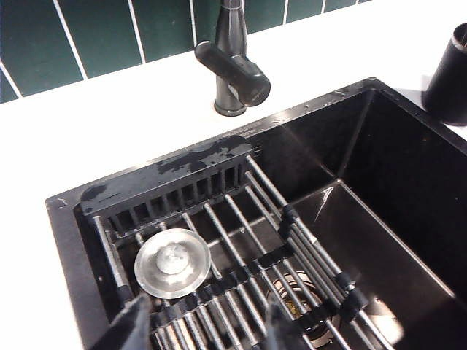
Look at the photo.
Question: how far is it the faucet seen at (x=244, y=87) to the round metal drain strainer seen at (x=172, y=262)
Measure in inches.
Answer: That's roughly 8.4 in.

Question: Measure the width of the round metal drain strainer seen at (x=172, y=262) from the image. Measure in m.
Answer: I'd put it at 0.086 m.

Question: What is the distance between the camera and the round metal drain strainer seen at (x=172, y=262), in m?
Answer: Its depth is about 0.374 m.

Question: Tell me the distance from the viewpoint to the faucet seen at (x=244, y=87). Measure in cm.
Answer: It's roughly 36.8 cm from the lens.

